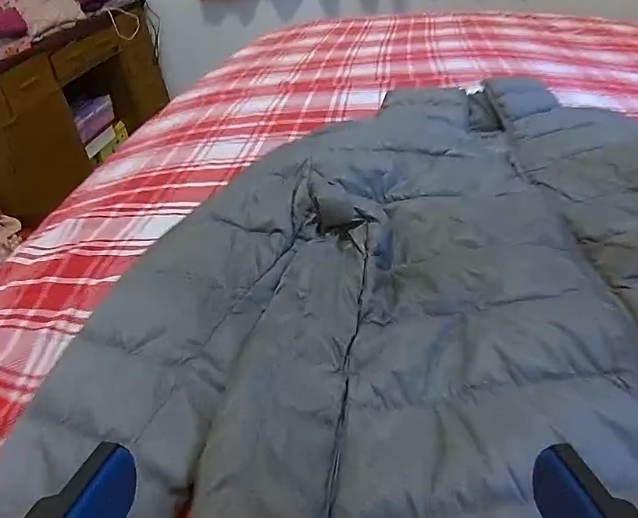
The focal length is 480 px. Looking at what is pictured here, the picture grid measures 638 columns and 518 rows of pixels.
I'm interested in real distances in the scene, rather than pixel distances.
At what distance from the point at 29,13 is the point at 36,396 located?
194.9 centimetres

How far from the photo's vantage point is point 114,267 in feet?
1.328

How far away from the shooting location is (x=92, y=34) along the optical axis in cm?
172.2

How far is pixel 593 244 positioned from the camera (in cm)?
29.3

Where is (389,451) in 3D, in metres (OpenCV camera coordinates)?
(0.033, 0.089, 0.211)

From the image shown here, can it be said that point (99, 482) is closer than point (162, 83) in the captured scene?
Yes

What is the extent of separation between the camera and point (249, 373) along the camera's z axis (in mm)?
259

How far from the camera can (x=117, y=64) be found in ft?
6.354

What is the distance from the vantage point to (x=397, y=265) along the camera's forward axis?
316 mm

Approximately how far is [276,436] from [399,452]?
0.060 metres

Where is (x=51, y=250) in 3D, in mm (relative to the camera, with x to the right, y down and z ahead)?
(-286, -15, 461)

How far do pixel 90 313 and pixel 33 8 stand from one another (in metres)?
1.913

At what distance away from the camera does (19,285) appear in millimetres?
420

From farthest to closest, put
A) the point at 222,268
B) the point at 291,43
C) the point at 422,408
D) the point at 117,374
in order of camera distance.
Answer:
the point at 291,43, the point at 222,268, the point at 117,374, the point at 422,408

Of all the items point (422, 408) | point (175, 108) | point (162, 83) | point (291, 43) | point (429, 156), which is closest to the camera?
point (422, 408)

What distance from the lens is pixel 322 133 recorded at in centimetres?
48.2

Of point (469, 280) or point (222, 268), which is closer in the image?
point (469, 280)

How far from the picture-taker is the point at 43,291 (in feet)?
1.306

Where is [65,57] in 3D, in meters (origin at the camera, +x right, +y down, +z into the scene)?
(-0.982, -0.810, 1.587)

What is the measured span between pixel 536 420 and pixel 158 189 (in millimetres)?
456

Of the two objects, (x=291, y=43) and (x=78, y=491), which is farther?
(x=291, y=43)

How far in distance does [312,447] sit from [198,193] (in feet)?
1.127

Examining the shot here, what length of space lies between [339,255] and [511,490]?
193mm
